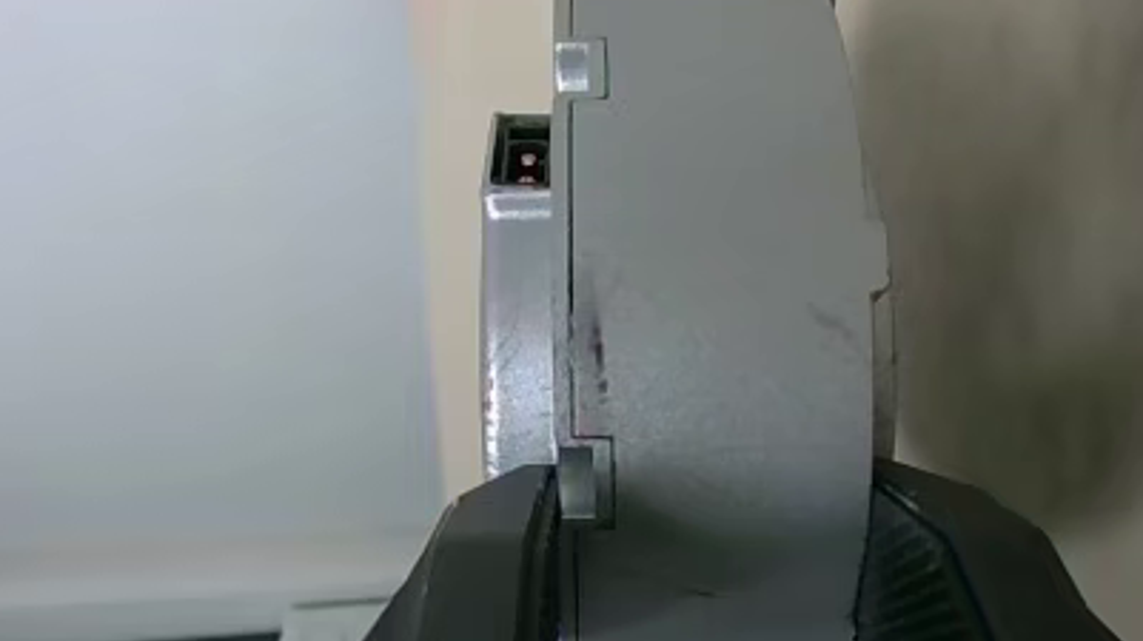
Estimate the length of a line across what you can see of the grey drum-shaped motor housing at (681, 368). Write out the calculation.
Physical size ~ 3.5 cm
Opposite edges: (483, 368), (890, 368)
Size in pixels = 890 - 483 = 407 px
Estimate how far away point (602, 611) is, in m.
0.092
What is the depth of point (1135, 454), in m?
0.109
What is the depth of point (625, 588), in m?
0.091
